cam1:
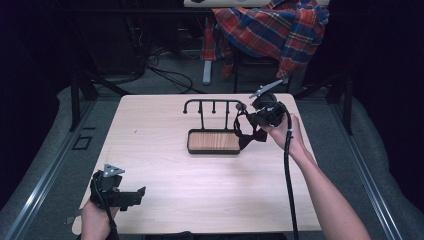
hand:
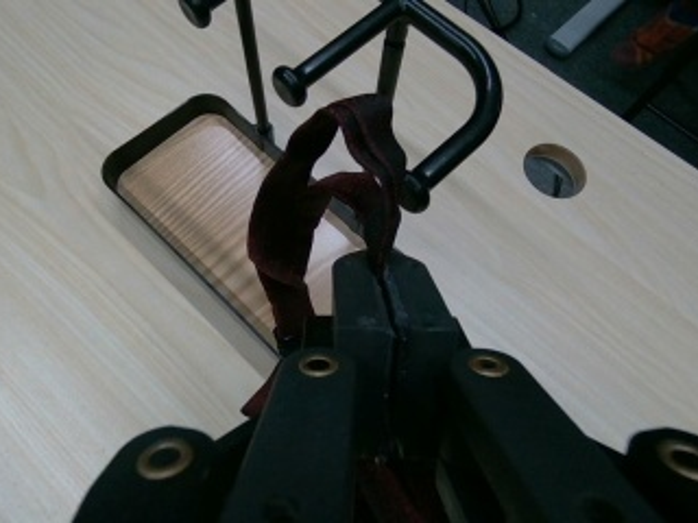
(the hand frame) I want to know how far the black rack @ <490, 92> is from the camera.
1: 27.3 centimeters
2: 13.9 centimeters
2: 13.9 centimeters
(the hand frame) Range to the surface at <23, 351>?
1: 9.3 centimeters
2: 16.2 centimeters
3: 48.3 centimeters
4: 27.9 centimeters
4: 27.9 centimeters
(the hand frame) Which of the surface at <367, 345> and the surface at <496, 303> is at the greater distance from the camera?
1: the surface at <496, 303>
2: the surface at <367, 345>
1: the surface at <496, 303>
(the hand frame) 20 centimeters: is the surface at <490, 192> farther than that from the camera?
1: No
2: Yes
2: Yes
